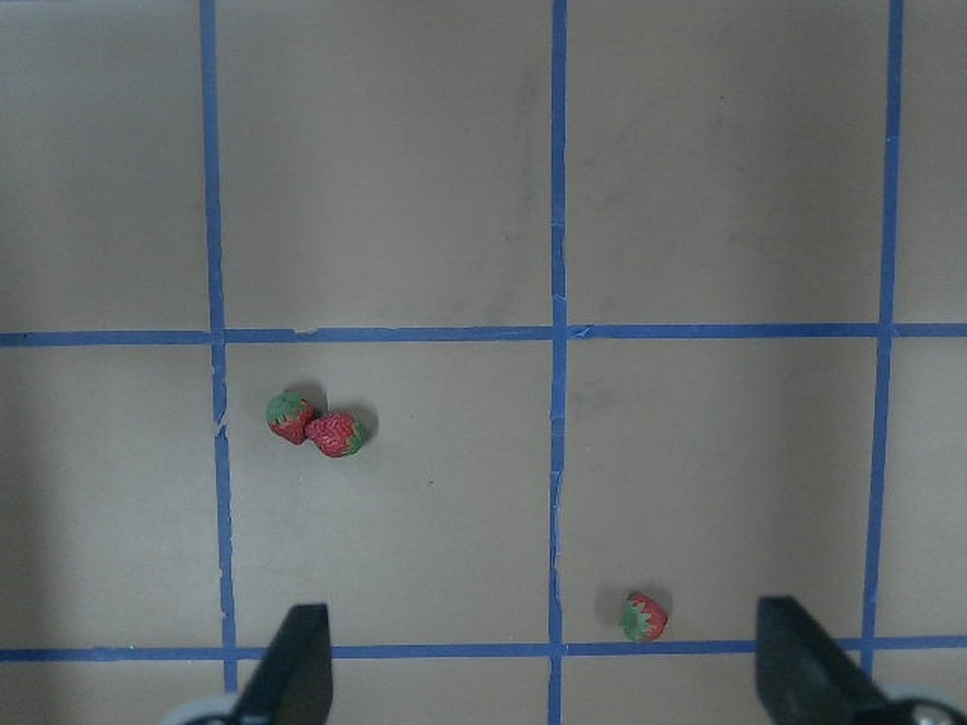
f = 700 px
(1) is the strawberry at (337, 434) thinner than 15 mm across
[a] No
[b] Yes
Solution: a
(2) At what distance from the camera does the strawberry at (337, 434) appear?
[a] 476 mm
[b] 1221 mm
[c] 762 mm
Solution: a
